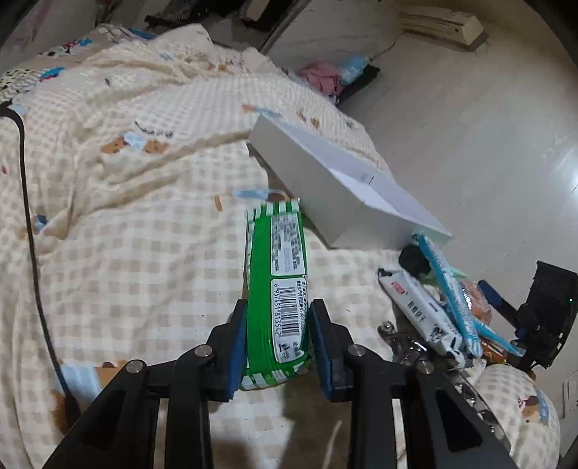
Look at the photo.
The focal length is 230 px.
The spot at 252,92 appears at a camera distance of 38.2 cm.
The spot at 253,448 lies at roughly 7.0 cm from the camera.
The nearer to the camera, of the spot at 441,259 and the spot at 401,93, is the spot at 441,259.
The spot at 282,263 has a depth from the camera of 12.0 cm.
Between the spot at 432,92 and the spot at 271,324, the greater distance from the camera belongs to the spot at 432,92.
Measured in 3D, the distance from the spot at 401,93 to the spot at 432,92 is 23.4 cm.
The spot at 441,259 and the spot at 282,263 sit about 15.8 cm from each other.
